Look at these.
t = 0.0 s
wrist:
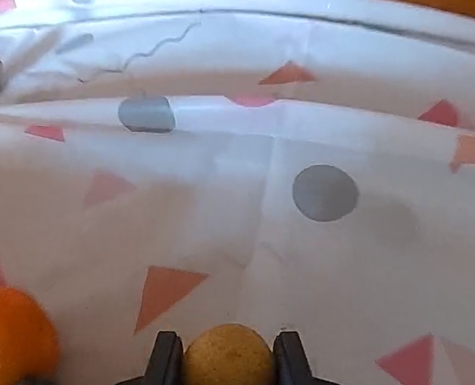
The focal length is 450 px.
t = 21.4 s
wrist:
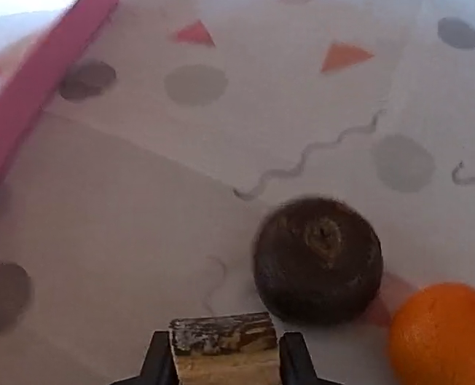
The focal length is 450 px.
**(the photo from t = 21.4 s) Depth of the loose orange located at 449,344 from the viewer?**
10.7 centimeters.

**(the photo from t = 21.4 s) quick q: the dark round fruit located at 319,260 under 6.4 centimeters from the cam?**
No.

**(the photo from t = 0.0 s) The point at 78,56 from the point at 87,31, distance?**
3.4 centimeters.

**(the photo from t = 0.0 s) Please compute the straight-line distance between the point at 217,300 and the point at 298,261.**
3.7 centimeters.

